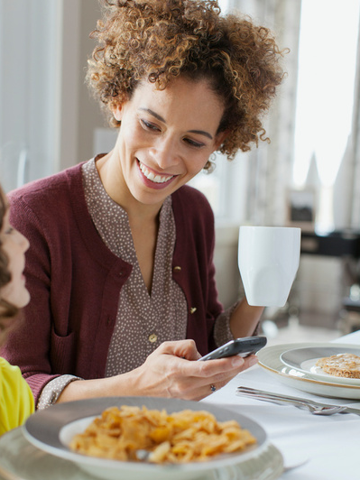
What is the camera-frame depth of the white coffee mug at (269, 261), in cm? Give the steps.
Edges: (270, 226), (270, 307)
Real size across the line of sight ~ 14.9 cm
Size in pixels = 307 - 226 = 81 px
Focal length ~ 620 px
Distance from the camera = focal length * real size / size in pixels = 620 * 14.9 / 81 = 114.0 cm
